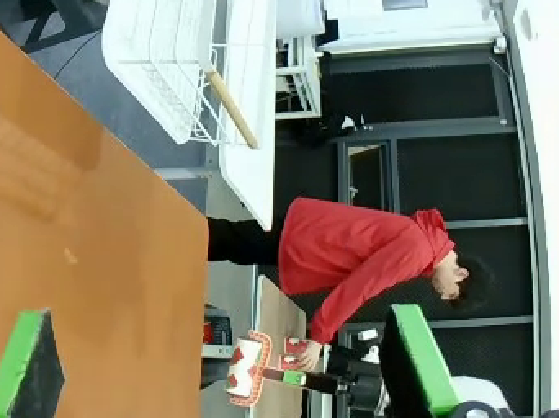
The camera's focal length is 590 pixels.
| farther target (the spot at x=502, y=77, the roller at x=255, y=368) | the spot at x=502, y=77 |
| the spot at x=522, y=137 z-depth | 413 centimeters |
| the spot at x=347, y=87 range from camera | 454 centimeters |
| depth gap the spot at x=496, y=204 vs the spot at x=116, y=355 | 319 centimeters |
